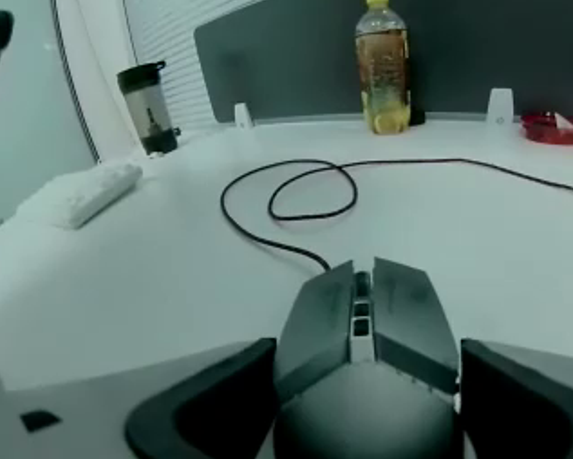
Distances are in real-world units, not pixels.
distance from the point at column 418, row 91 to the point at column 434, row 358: 43.5 cm
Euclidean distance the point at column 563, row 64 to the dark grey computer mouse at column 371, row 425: 47.8 cm
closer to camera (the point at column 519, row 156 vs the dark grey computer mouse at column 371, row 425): The dark grey computer mouse at column 371, row 425
